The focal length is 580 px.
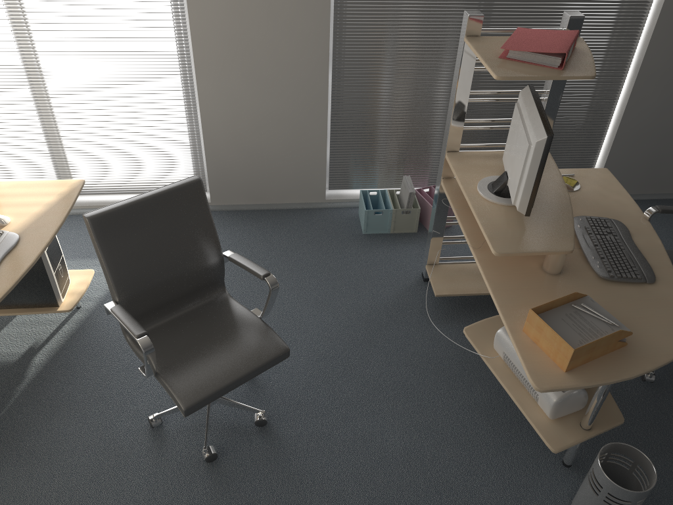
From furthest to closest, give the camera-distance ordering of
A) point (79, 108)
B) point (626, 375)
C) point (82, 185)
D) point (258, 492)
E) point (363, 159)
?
point (363, 159), point (79, 108), point (82, 185), point (258, 492), point (626, 375)

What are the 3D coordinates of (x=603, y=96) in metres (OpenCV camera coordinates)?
(1.79, -1.04, 3.91)

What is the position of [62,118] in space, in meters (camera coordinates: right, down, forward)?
(-1.71, -0.83, 3.63)

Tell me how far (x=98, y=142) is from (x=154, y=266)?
180cm

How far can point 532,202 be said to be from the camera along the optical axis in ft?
7.95

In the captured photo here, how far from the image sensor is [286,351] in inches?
93.2

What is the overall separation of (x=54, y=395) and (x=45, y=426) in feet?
0.57

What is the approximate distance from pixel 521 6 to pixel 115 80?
8.14ft

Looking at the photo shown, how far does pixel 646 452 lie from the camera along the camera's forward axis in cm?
266

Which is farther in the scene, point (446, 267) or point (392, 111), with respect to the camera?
point (392, 111)

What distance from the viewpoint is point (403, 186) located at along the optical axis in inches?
154

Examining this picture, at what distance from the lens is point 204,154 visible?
13.0 ft

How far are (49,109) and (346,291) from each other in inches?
84.4

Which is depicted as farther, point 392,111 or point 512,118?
point 392,111

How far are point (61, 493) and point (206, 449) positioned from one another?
605 mm

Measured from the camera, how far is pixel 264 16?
3314mm

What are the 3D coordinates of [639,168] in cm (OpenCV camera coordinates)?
(219, -61, 422)

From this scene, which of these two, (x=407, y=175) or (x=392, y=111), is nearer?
(x=392, y=111)

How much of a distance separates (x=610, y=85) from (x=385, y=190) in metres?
1.64

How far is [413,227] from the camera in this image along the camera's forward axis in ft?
12.8

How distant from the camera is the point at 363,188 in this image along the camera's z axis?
4177mm

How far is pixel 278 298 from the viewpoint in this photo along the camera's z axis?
339cm

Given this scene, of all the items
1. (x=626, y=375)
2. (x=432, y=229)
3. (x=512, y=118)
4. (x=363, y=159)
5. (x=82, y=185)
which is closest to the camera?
(x=626, y=375)
